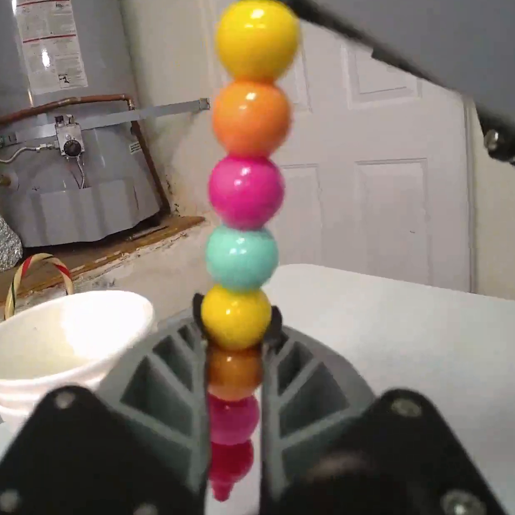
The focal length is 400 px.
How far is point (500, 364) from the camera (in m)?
0.299
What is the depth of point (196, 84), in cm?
154.8
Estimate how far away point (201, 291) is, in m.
1.667
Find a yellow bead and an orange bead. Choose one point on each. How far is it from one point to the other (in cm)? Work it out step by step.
Yellow bead: at (256, 29), depth ≈ 7.4 cm
Orange bead: at (252, 112), depth ≈ 7.9 cm
Gap across the image ≈ 1.5 cm
Depth gap = 7.9 - 7.4 = 0.5 cm
Distance = sqrt(gap across the image^2 + depth gap^2) = sqrt(1.5^2 + 0.5^2) = 1.6 cm
